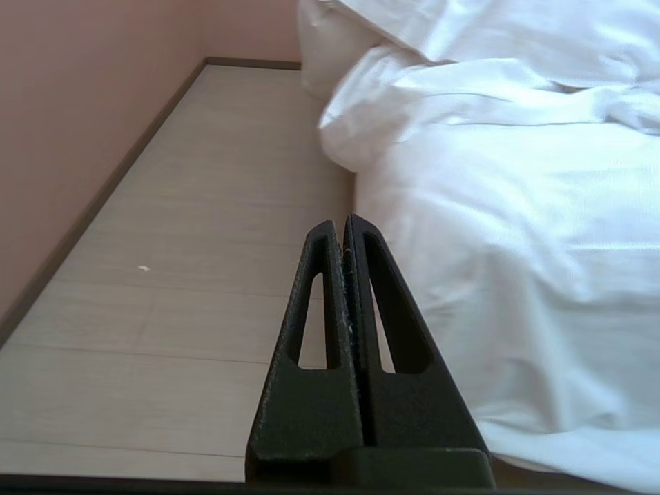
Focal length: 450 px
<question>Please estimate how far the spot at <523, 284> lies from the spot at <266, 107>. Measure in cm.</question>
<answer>roughly 172.9 cm</answer>
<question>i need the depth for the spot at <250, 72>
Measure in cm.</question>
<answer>Around 226.2 cm.</answer>
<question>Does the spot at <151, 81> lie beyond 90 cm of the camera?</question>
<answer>Yes.</answer>
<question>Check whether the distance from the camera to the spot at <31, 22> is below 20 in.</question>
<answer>No.</answer>
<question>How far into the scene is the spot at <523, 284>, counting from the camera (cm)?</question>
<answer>It's about 38.1 cm away.</answer>
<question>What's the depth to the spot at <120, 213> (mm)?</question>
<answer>Close to 1247 mm.</answer>
